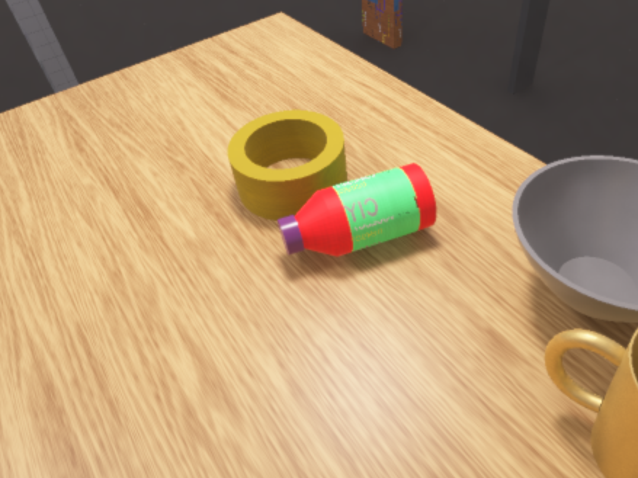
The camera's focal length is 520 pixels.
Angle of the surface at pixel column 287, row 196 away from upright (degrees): 0
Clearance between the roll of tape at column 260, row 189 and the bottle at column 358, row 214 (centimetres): 1.4
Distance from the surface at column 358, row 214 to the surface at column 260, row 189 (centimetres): 9.7
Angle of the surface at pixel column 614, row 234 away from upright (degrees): 36
